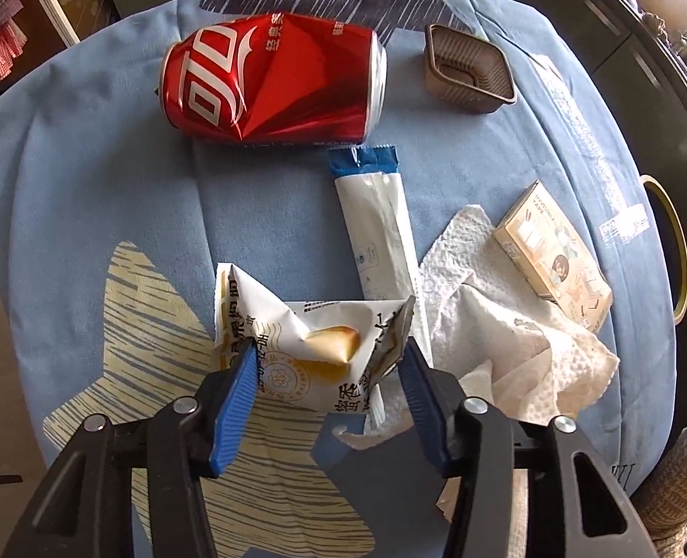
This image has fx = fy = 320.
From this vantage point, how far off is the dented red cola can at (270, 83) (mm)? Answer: It's about 129mm away.
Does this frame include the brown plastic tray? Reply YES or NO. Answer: YES.
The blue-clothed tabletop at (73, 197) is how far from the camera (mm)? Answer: That's 144mm.
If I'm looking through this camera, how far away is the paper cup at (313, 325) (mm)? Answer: I can't answer that: there isn't a paper cup in the photo.
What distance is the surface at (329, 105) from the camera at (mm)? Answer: That's 133mm.
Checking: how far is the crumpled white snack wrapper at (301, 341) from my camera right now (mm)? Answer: Roughly 111mm from the viewpoint.
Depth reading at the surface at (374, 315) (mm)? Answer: It's 116mm away.
